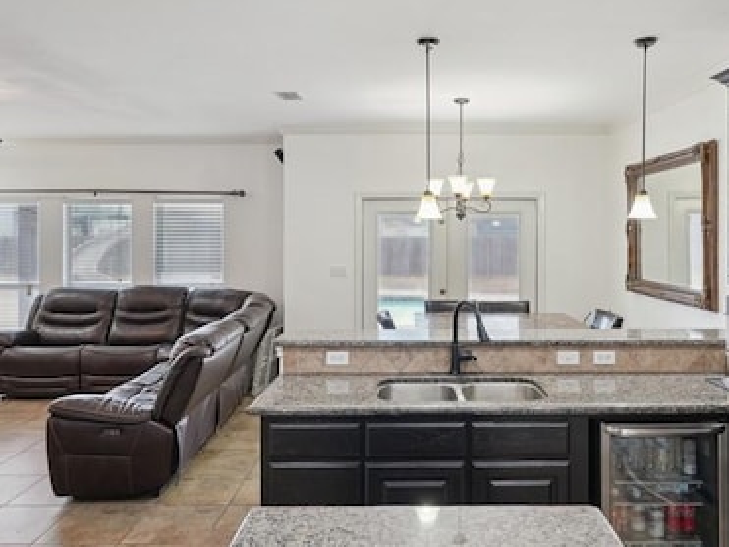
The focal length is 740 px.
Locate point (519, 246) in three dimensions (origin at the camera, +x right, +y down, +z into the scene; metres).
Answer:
(1.51, -0.26, 7.13)

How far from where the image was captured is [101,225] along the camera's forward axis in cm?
818

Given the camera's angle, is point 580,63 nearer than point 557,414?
No

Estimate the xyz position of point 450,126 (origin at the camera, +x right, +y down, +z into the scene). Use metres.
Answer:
(0.82, -1.36, 6.94)

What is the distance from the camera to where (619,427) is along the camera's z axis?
9.27 feet

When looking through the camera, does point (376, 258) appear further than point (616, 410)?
Yes

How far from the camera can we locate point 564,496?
2.87m

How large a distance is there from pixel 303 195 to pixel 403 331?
3396 millimetres

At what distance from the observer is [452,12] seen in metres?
3.59

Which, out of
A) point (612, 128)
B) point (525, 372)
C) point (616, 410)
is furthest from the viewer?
point (612, 128)

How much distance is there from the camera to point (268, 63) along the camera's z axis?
4.69 m

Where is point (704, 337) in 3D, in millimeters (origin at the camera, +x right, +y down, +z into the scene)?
(1691, 317, 3575)

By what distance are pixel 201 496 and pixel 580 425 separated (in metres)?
2.51

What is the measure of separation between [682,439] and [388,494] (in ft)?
4.05

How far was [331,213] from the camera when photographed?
23.3 feet

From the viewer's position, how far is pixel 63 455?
14.3ft

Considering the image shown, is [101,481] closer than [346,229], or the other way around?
[101,481]

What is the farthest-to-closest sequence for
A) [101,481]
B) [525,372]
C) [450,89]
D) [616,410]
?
[450,89]
[101,481]
[525,372]
[616,410]

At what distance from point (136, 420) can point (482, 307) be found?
3224 millimetres

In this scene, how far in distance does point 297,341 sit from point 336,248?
3.55 metres

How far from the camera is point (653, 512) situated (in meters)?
2.99

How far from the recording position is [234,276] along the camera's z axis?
8.07 m

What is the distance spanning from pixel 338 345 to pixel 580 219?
4.22 m
